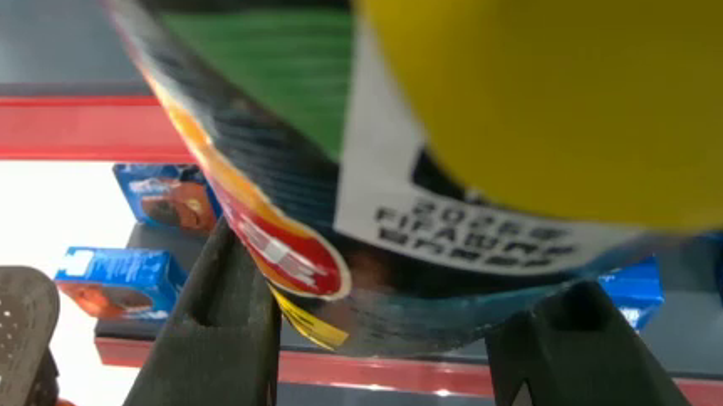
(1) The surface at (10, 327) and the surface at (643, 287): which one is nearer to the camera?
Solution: surface at (10, 327)
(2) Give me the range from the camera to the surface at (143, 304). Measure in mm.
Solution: 617
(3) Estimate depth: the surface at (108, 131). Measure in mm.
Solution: 306
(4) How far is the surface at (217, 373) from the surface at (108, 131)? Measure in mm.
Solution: 271
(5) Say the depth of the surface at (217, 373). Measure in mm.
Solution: 74
